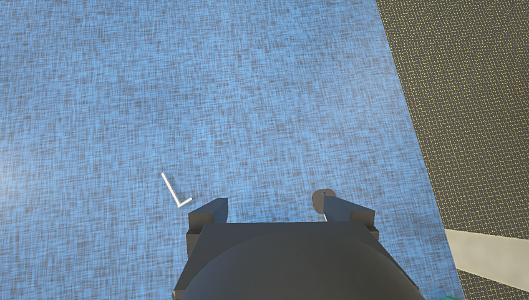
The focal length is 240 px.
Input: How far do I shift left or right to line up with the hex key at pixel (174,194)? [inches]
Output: 3.7 left
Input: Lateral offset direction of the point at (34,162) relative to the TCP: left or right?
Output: left
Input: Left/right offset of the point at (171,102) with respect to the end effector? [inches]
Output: 4.2 left
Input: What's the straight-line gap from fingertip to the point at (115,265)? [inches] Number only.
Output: 6.5
